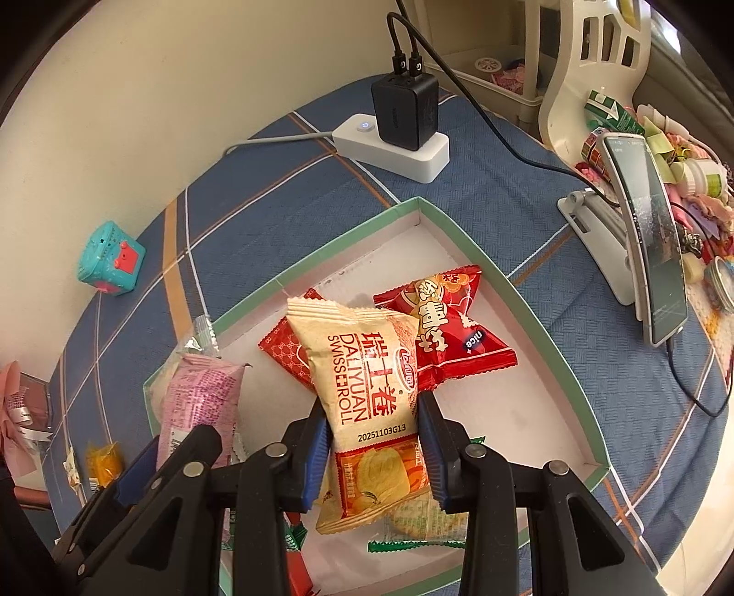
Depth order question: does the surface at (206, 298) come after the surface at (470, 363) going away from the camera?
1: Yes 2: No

1

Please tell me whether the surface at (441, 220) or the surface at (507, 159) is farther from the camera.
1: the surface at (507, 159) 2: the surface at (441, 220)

1

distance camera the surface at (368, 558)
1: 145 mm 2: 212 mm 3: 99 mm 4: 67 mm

1

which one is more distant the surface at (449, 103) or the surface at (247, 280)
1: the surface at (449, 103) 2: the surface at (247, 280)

1

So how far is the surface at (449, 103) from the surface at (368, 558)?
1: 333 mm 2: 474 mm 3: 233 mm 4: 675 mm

2

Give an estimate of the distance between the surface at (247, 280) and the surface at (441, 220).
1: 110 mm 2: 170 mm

2

